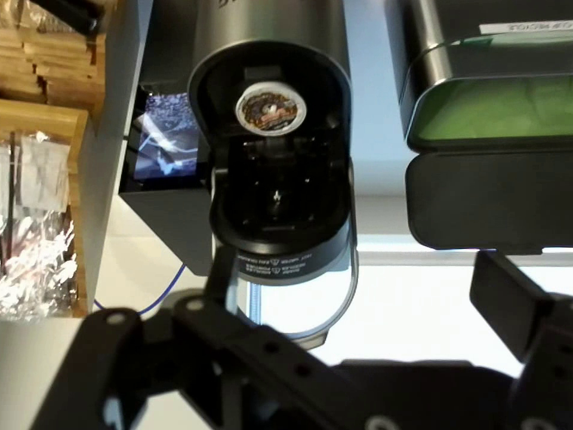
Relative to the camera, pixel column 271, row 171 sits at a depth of 34.6 centimetres.
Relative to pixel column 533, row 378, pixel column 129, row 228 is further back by 91.7 centimetres.
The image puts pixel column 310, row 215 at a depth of 32.6 centimetres.
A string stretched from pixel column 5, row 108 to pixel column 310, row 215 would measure 25.5 centimetres.
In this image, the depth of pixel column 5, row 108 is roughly 33.9 centimetres.
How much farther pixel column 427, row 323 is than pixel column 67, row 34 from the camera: 63.2 centimetres.
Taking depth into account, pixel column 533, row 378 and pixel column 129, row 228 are 100.4 centimetres apart.
